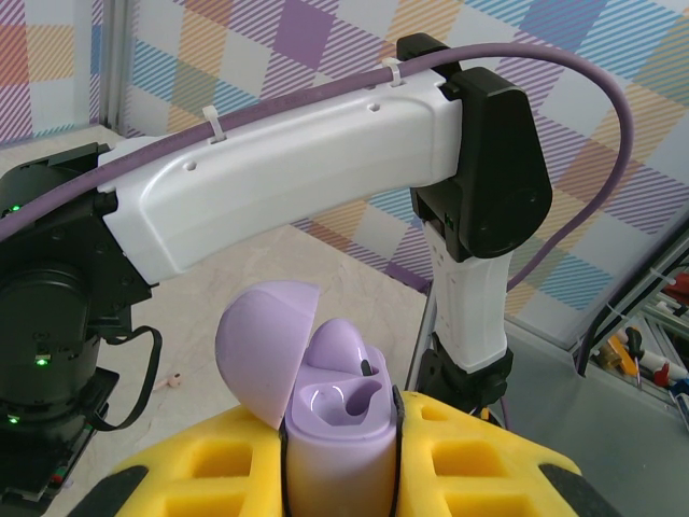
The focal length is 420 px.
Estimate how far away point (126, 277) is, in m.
0.201
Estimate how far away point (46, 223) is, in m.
0.175
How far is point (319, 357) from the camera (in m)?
0.090
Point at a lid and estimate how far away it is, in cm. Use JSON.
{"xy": [264, 329], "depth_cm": 7.0}
